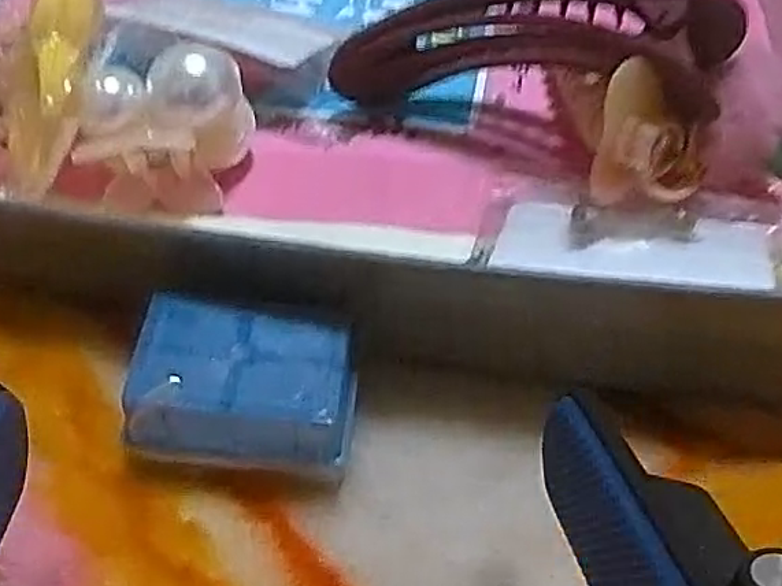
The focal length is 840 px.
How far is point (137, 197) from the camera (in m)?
0.214
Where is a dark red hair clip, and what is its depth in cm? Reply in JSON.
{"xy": [532, 49], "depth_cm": 19.6}
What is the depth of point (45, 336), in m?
0.193
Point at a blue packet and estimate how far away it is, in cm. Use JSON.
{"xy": [238, 389], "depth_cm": 15.2}
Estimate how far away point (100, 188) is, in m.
0.214
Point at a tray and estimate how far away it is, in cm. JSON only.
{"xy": [621, 306], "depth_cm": 14.2}
